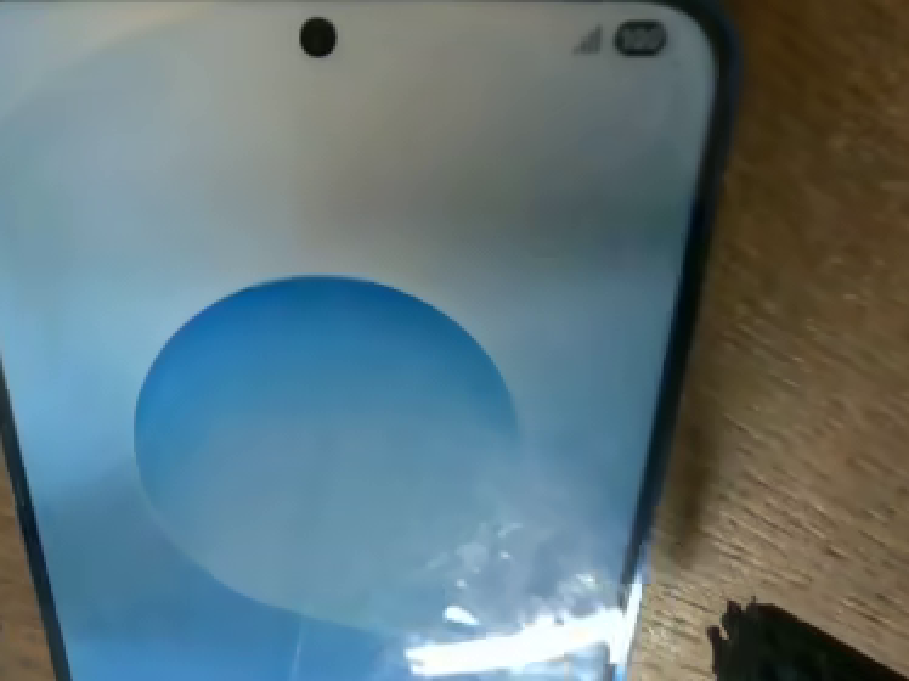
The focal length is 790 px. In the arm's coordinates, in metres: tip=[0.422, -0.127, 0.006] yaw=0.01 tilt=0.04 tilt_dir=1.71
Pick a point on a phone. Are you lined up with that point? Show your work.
Phone: pixel (334, 385)
Spot straight below the gripper: (364, 606)
Error right in the picture ≈ -0.004 m
Error up in the picture ≈ 0.032 m
Picture right, in the arm's axes = (cos(yaw), sin(yaw)) = (cos(0.01), sin(0.01)) = (1.000, 0.010)
Picture up, in the arm's axes = (-sin(yaw), cos(yaw)) = (-0.010, 1.000)
Move = error right * picture right + error up * picture up = -0.004 * (1.000, 0.010) + 0.032 * (-0.010, 1.000) = (-0.004, 0.032) m
Target = tip + move = (0.422, -0.127) + (-0.004, 0.032) = (0.418, -0.095) m
Length of the move = sqrt((-0.004)^2 + 0.032^2) = 0.032 m
Lined up (within 0.02 m)? 0.032 >= 0.02, so no
